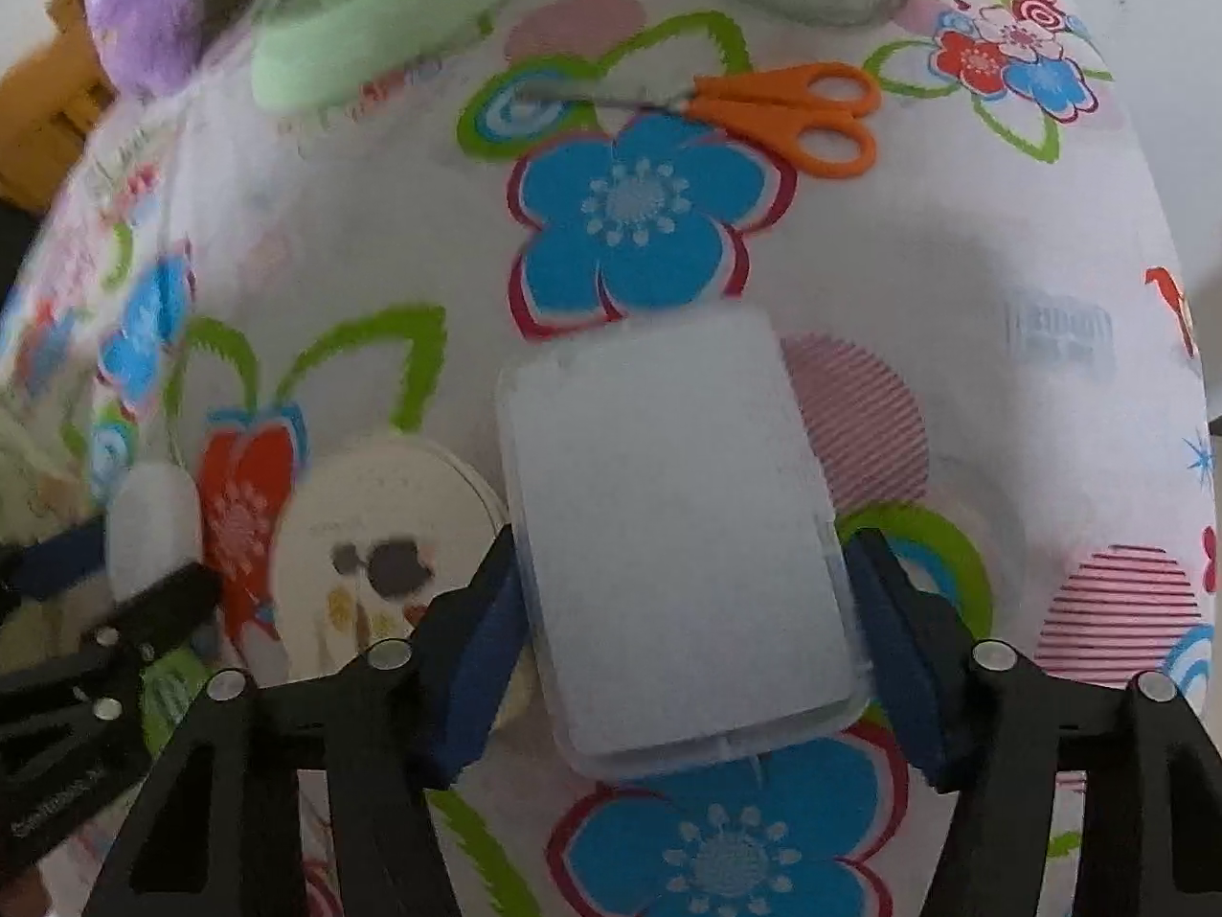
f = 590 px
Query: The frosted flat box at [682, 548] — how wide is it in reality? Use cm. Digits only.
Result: 5.7
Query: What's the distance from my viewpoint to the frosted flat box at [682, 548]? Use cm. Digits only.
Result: 9.9
